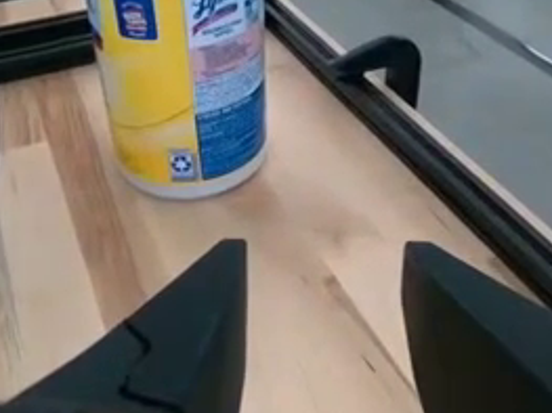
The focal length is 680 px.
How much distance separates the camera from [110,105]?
0.423 m

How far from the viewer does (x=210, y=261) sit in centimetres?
9.7

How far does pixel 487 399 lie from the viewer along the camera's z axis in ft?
0.246

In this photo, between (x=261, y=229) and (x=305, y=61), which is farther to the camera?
(x=305, y=61)

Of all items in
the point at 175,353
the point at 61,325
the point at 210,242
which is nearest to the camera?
the point at 175,353

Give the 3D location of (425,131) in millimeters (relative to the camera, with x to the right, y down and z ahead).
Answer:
(105, -54, 479)

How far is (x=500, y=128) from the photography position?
1.978 meters

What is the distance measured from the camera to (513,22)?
2482 mm

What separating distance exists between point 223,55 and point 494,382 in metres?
0.337

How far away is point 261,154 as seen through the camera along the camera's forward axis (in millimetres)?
468

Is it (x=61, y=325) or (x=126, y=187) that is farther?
(x=126, y=187)

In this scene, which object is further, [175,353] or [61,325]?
[61,325]

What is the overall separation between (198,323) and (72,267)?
1.148ft

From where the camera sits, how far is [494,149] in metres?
1.899

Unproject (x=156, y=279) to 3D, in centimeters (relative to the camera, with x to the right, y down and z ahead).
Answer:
(-6.9, 4.2, 39.9)

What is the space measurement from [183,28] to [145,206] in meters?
0.132

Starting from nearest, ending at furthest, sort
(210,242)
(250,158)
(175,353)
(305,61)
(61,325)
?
(175,353) < (61,325) < (210,242) < (250,158) < (305,61)

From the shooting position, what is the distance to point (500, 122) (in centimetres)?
199.6

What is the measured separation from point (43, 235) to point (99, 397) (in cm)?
38.9

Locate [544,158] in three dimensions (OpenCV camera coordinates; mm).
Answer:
(730, -133, 1863)

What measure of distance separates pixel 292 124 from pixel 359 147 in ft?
0.185

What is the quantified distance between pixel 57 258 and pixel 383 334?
0.197 metres

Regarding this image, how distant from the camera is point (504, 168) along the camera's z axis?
1.833 meters
